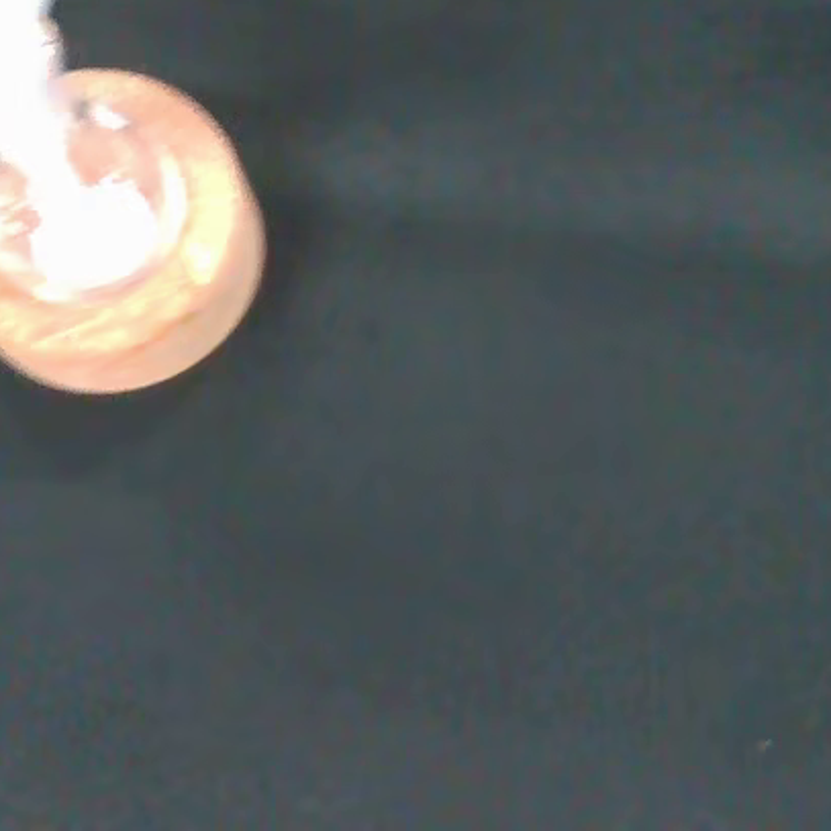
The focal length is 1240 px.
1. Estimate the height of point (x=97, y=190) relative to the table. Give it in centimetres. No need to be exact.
4 cm
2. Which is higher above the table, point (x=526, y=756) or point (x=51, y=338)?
point (x=51, y=338)
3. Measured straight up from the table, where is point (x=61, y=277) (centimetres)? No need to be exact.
3 cm
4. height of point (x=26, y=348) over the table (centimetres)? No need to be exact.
3 cm
